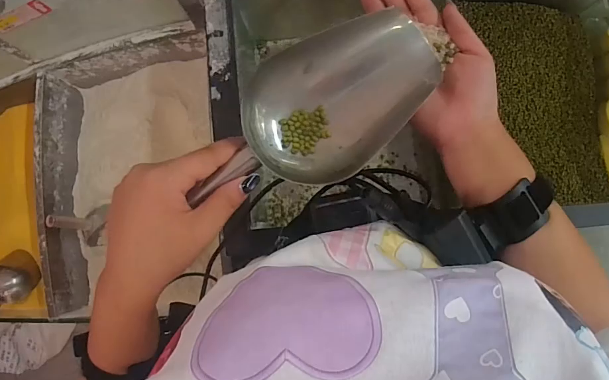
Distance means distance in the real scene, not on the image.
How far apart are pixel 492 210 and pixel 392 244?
7.8cm

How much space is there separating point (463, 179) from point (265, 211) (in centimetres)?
42.0

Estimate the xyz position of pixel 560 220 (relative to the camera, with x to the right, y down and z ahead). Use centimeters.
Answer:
(18.7, 1.6, 25.5)

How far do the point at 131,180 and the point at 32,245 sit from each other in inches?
20.83

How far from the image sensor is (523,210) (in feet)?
0.836

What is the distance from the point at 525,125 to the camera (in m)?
0.557

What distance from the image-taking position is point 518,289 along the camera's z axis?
0.166 m

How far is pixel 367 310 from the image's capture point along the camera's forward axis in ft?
0.545

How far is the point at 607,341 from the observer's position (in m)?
0.198

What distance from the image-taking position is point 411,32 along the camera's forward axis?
0.274m

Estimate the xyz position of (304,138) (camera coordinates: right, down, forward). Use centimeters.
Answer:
(0.0, -3.9, 30.7)

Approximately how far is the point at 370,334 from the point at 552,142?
0.559 meters

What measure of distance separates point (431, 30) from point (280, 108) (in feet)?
0.434

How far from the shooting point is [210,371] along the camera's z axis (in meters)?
0.153

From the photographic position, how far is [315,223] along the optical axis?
1.076 feet

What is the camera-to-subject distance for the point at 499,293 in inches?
6.49

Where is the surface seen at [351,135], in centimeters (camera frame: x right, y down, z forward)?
(3.5, -4.1, 30.6)
